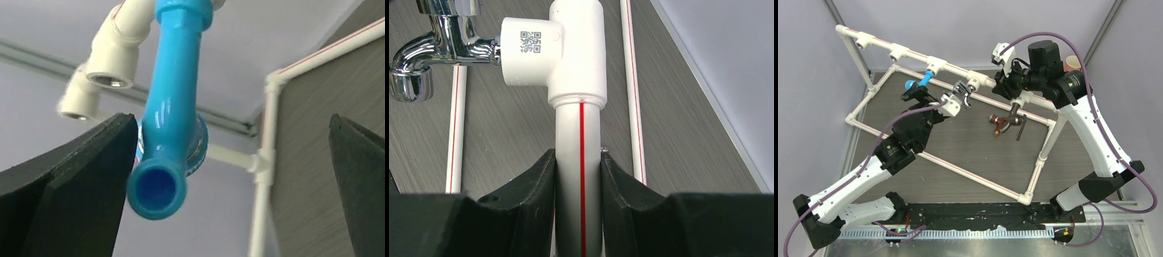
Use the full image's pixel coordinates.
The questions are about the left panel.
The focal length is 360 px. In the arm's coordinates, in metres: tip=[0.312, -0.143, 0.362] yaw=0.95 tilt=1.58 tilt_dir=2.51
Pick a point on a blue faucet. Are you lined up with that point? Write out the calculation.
Blue faucet: at (170, 121)
Going straight down, the gripper lands at: (233, 120)
Offset right in the image ≈ -0.007 m
Offset up in the image ≈ -0.005 m
Image right, in the arm's axes = (cos(yaw), sin(yaw)) = (cos(0.95), sin(0.95)) = (0.582, 0.813)
Image up, in the arm's axes = (-sin(yaw), cos(yaw)) = (-0.813, 0.582)
Move = offset right × image right + offset up × image up = -0.007 × (0.582, 0.813) + (-0.005) × (-0.813, 0.582) = (0.000, -0.009) m
Target = tip + move = (0.312, -0.143) + (0.000, -0.009) = (0.312, -0.152) m
Length of the move = √(0.000² + (-0.009)²) = 0.009 m
Lined up (within 0.02 m)? 0.009 < 0.02, so yes
